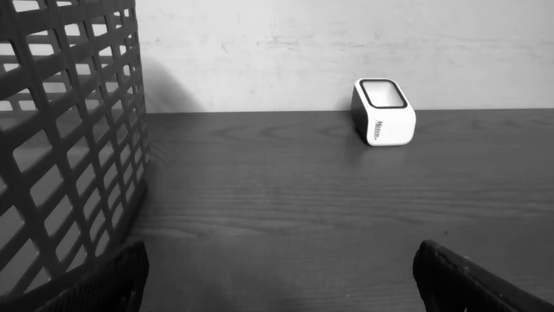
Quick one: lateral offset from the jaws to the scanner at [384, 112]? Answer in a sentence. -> To be in line with the scanner at [384, 112], the fingertips should slide 176 mm to the right.
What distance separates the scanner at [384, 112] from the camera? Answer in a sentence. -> In this image, the depth of the scanner at [384, 112] is roughly 475 mm.
